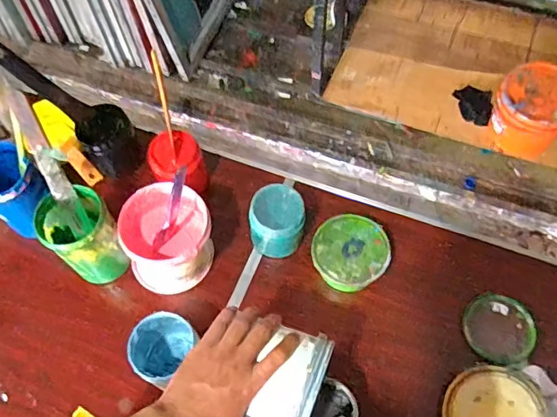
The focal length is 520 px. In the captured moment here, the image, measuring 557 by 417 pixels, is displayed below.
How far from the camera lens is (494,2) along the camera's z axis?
1.863 m

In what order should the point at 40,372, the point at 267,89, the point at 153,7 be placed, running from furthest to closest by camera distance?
the point at 267,89 → the point at 153,7 → the point at 40,372

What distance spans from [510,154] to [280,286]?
99.6 cm

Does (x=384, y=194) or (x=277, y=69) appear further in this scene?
(x=277, y=69)

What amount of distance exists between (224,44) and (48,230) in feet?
4.108

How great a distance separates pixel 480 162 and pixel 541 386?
92.1cm

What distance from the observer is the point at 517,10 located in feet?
5.867

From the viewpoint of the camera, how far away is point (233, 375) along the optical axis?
526 mm

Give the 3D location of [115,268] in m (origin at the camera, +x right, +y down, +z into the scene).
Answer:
(-0.254, 0.094, 0.814)

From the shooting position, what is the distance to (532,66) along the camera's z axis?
1387 mm

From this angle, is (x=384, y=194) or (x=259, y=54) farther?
(x=259, y=54)

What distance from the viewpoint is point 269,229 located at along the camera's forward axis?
2.601 feet

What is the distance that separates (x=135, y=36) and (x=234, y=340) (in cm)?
132.6

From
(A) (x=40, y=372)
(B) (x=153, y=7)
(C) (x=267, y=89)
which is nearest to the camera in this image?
(A) (x=40, y=372)

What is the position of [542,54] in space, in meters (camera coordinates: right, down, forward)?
(0.873, -0.510, 1.719)

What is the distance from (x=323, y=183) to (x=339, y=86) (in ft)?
1.059

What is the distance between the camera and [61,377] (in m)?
0.792

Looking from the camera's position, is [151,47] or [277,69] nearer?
[151,47]

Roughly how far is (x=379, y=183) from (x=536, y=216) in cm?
44.8

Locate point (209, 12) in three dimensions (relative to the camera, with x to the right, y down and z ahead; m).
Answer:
(-0.232, -0.665, 1.767)

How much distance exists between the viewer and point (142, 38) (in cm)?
157.6

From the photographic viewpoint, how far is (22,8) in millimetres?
1694

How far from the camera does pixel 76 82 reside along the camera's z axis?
1.781m
